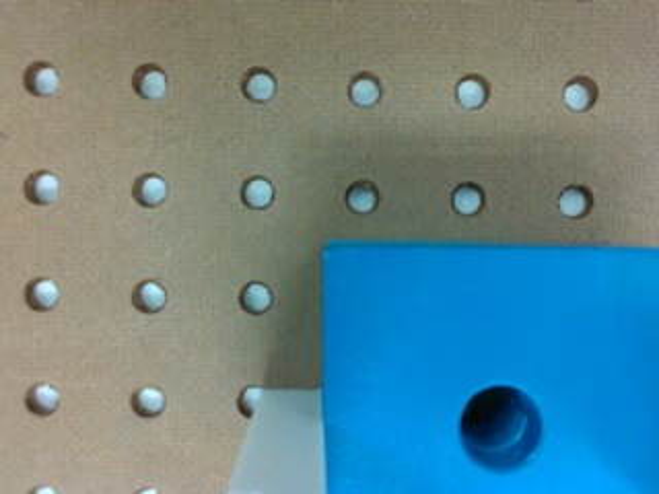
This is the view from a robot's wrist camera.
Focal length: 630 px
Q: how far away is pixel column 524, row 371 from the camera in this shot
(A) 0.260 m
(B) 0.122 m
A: B
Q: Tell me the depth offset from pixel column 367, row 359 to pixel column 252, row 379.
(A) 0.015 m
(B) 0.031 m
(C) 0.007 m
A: B
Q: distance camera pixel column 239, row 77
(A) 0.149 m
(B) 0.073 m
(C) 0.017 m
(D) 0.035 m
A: A
